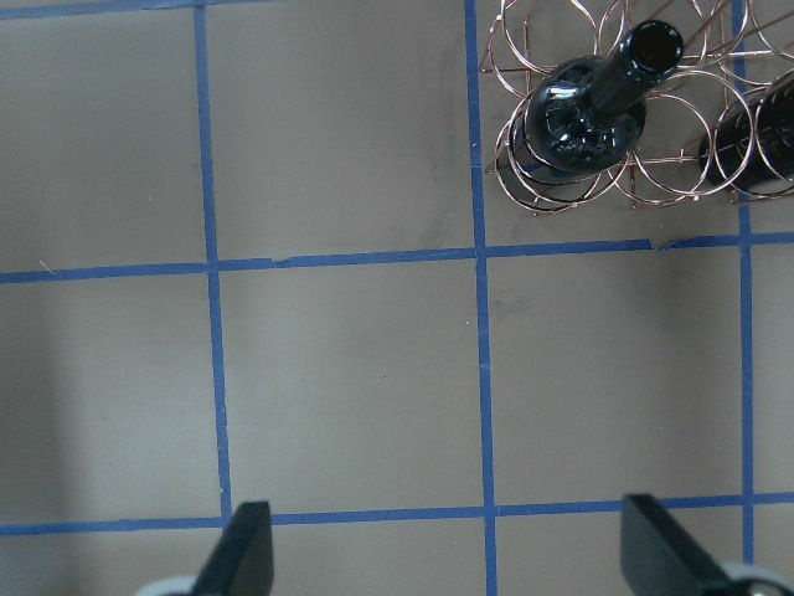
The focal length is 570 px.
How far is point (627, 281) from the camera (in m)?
0.520
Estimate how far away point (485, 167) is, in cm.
51.7
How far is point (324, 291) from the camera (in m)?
0.524
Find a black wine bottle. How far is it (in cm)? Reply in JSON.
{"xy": [583, 121], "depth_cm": 33.8}
